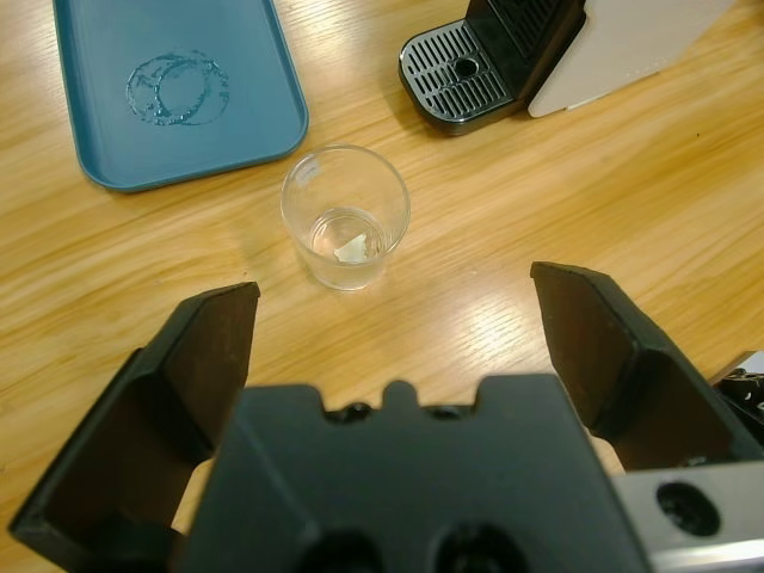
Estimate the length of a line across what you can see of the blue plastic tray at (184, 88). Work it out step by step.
Physical span: about 17.2 cm
Opposite edges: (68, 99), (291, 64)
Apparent span = sqrt((291 - 68)^2 + (99 - 64)^2) = 226 px
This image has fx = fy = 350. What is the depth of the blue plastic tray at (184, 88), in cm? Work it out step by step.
Distance from the camera = focal length * physical span / apparent span = 350 * 17.2 / 226 = 26.6 cm
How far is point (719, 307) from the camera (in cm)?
31.3
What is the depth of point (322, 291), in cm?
27.0
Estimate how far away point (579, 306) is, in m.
0.093
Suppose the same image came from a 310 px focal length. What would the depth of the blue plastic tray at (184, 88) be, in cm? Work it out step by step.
Distance from the camera = focal length * physical span / apparent span = 310 * 17.2 / 226 = 23.6 cm
